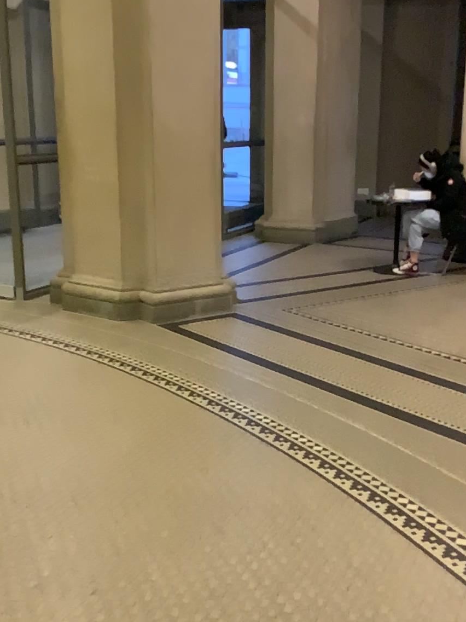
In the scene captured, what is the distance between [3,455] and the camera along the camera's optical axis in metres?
3.89

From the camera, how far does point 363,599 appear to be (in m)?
2.75

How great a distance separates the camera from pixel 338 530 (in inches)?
127

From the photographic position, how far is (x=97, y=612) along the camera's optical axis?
2680 mm

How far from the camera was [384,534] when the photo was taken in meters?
3.19

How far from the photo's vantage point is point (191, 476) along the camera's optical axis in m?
3.71

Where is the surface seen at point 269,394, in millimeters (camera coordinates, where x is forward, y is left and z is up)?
(4741, -198, -458)

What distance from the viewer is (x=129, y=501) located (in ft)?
11.3

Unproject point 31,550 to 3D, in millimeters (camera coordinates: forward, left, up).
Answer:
(3053, 708, -842)

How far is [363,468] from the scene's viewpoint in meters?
3.78

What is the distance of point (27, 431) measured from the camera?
13.8 feet
